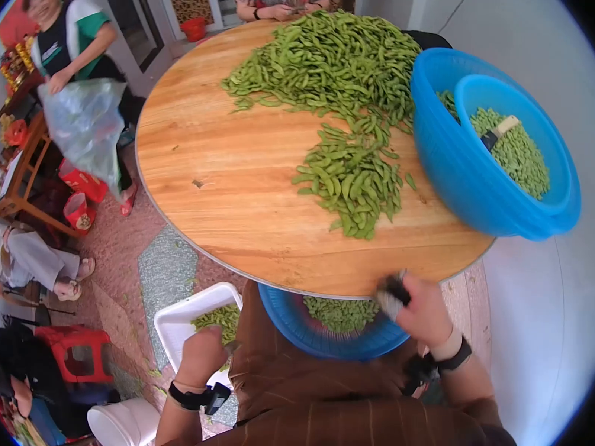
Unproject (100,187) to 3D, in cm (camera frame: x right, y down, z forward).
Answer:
(-141.5, -25.0, 118.0)

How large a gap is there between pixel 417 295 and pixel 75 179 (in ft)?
6.11

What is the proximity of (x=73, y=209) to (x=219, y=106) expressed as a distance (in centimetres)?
155.0

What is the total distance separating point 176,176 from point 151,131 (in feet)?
0.64

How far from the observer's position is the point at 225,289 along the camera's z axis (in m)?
0.76

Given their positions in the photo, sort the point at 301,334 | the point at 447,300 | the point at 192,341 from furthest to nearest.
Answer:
the point at 447,300
the point at 301,334
the point at 192,341

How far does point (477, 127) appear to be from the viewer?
316 mm

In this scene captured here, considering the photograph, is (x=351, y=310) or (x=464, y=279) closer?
(x=351, y=310)

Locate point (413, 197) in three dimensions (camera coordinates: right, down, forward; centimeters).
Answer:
(21.5, -4.5, 38.4)

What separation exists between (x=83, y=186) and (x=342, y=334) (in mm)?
1791

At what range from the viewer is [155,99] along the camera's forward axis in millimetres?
508

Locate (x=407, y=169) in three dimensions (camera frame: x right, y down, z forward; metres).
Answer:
(0.217, -0.104, 0.405)

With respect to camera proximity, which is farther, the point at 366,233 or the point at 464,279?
the point at 464,279

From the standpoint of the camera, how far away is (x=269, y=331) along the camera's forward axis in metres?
0.50

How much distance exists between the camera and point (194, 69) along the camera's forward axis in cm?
56.1

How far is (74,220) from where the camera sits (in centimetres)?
108.3

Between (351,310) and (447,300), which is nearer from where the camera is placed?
(351,310)

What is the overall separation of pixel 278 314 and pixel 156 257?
101.4cm

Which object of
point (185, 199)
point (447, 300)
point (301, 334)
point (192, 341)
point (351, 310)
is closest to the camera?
point (192, 341)

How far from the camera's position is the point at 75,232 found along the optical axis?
1165mm

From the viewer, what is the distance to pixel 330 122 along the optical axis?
445mm

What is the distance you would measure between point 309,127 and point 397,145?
18.9 centimetres

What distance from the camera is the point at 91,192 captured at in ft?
3.76
